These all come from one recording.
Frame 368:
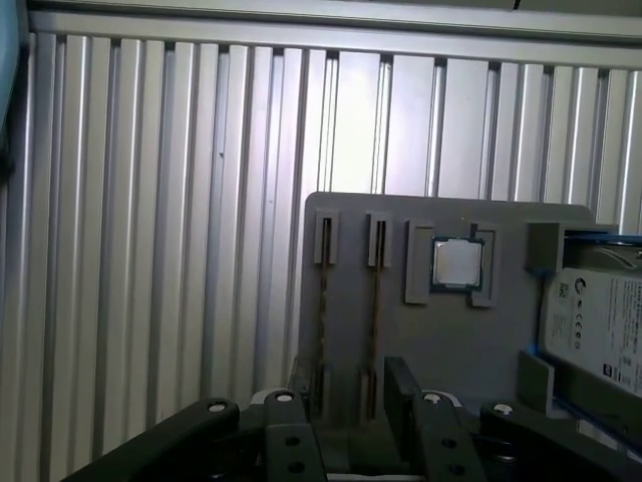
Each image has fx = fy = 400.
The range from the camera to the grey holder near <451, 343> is 284 mm.
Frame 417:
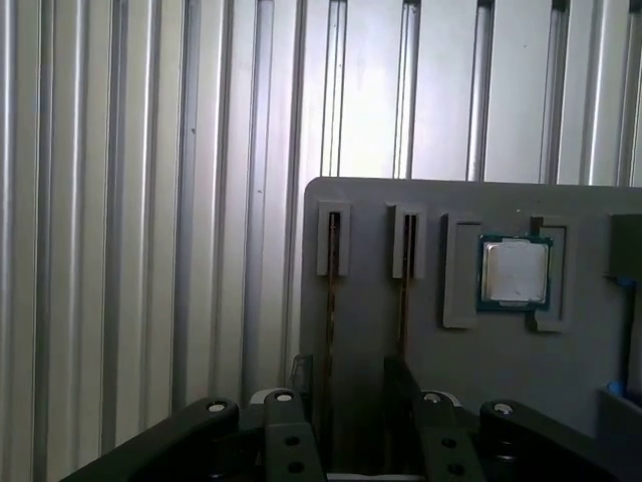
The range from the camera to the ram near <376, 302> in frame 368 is 281 mm.
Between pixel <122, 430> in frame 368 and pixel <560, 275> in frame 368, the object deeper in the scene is pixel <122, 430> in frame 368.
